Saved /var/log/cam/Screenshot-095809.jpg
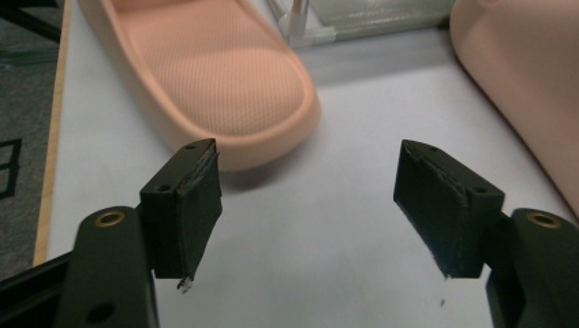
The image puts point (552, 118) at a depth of 16.6 centimeters.
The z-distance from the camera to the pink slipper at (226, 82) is 15.3 centimeters.
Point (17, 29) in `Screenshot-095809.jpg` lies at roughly 114.6 centimeters from the camera.
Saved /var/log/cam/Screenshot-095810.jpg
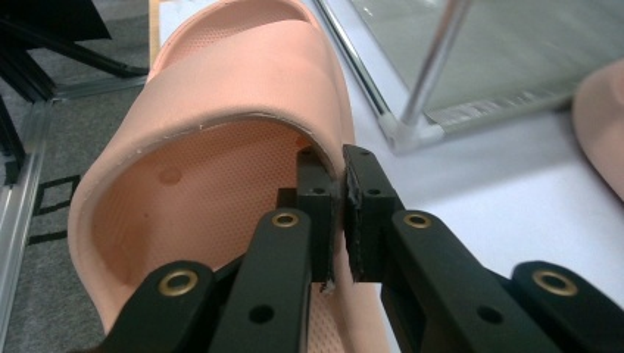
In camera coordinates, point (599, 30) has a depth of 27.9 centimeters.
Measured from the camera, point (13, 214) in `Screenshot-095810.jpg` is 89.2 centimeters away.
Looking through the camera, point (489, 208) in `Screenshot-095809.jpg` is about 7.3 centimeters away.
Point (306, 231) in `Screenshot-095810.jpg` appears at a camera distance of 7.2 centimeters.
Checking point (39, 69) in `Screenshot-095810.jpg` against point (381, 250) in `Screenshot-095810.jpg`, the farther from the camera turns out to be point (39, 69) in `Screenshot-095810.jpg`.
